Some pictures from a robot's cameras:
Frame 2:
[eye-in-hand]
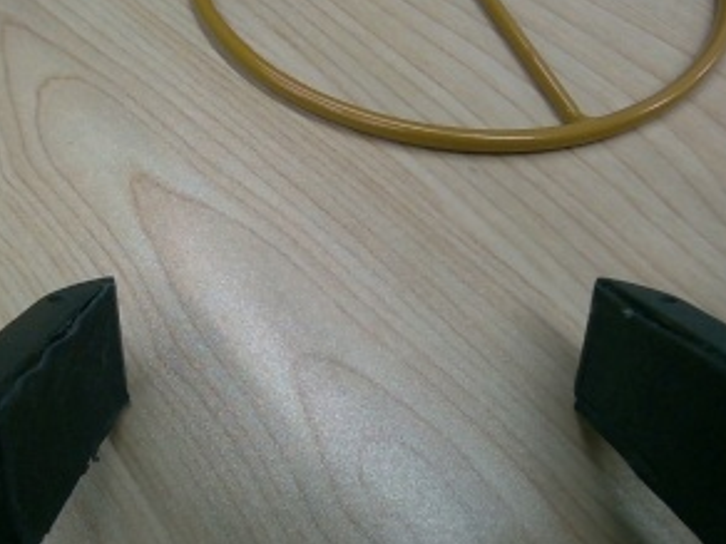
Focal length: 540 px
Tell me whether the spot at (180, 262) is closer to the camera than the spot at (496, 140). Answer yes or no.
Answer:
Yes
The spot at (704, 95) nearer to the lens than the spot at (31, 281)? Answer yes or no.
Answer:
No
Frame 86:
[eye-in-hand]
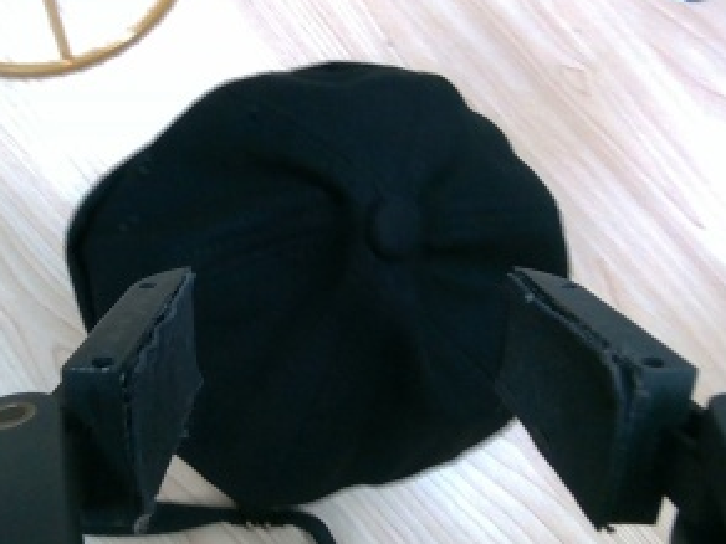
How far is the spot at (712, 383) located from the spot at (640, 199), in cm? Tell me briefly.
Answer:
9.9 centimetres or so.
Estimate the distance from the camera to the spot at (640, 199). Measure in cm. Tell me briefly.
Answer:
Maybe 29.4 centimetres.
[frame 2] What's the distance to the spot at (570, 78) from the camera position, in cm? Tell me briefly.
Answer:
Somewhere near 14.6 centimetres.
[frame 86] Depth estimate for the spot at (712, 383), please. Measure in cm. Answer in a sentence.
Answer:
The depth is 29.1 centimetres.
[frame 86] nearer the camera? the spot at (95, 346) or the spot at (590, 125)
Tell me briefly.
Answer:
The spot at (95, 346), it seems.
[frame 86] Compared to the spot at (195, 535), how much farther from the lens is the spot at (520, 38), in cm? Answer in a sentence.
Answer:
The spot at (520, 38) is farther by 6.4 centimetres.
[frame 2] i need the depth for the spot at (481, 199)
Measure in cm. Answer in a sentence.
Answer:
It's about 12.5 centimetres away.
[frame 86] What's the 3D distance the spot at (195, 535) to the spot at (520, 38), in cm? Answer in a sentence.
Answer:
I get 28.7 centimetres.
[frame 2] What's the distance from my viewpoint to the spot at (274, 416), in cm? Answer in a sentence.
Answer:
The depth is 9.7 centimetres.
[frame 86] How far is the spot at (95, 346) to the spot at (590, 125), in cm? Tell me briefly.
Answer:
About 28.4 centimetres, straight-line.
